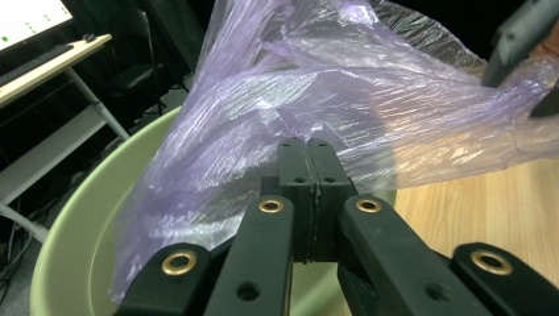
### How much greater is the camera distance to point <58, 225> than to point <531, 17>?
6.1 cm

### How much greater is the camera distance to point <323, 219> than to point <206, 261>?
2.8 cm

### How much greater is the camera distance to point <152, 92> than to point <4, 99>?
105.6 cm

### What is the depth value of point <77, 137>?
176.5 cm

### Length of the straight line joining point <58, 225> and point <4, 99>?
144.3 cm

